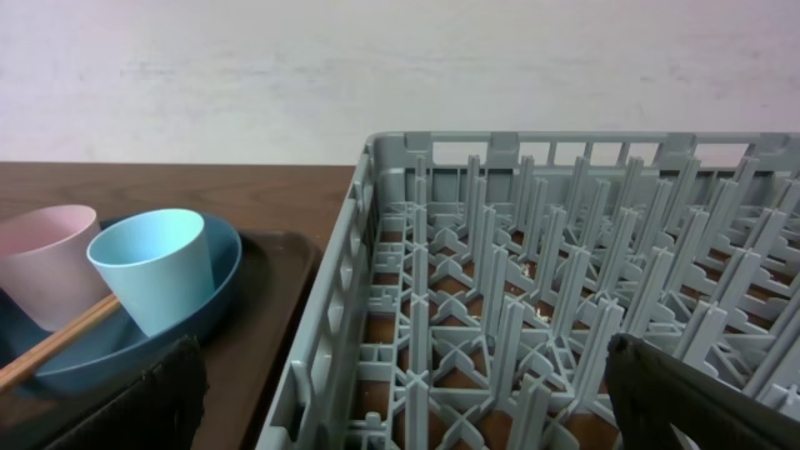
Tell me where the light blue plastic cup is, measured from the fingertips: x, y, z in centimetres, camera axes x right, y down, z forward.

(-16.2, 1.2, 17.3)

